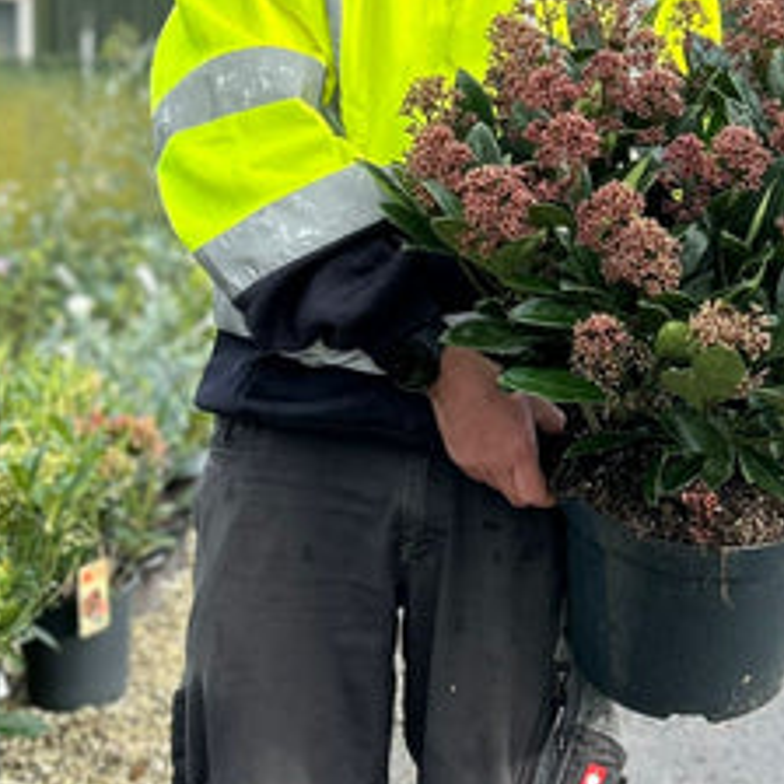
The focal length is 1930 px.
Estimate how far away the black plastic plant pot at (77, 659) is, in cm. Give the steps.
Edges: (69, 595), (69, 714)
Real size ~ 26.6 cm
Size in the image = 714 - 595 = 119 px
Distance from the camera = focal length * real size / size in the image = 1930 * 26.6 / 119 = 431.4 cm
